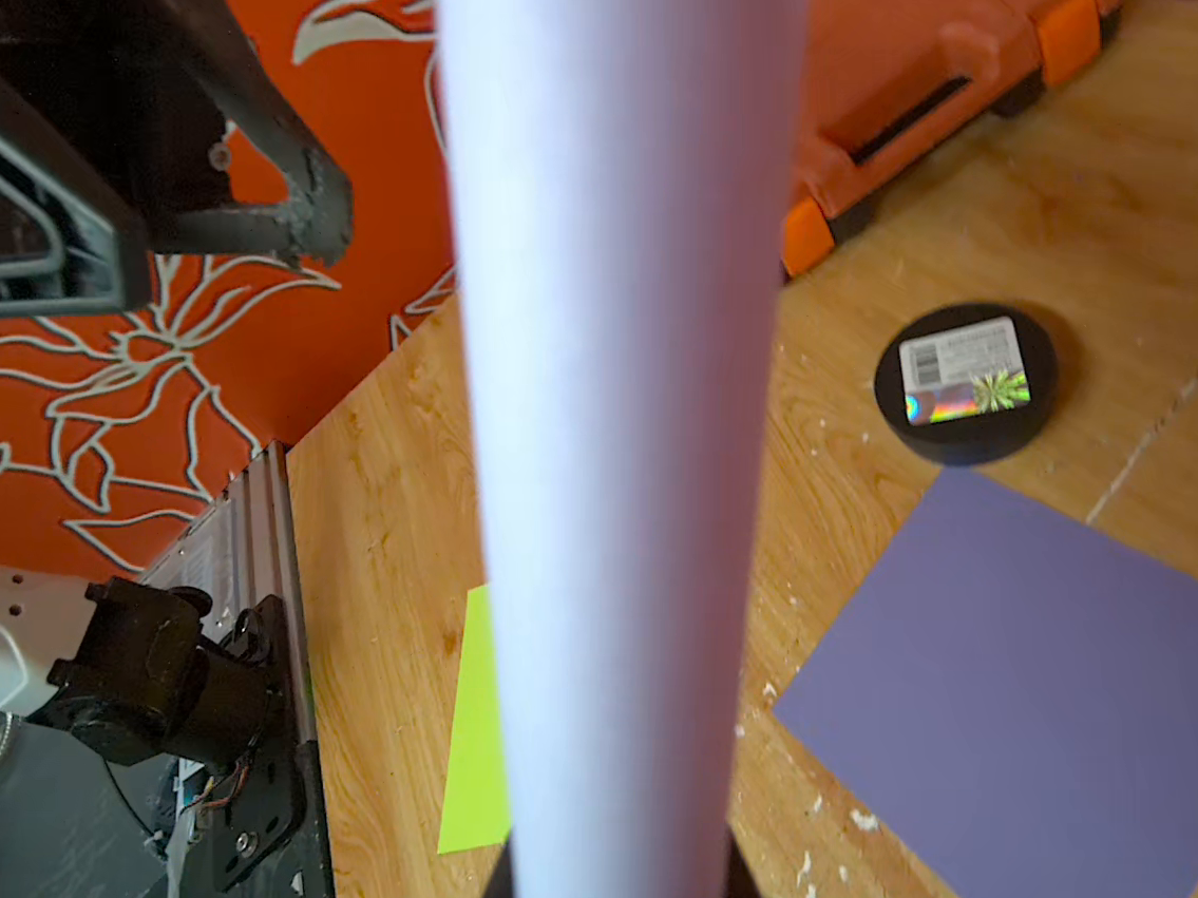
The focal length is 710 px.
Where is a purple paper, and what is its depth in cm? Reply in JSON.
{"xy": [1047, 702], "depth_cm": 28.1}
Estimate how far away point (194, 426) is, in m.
0.73
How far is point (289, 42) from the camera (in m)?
0.62
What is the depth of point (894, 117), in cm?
46.5
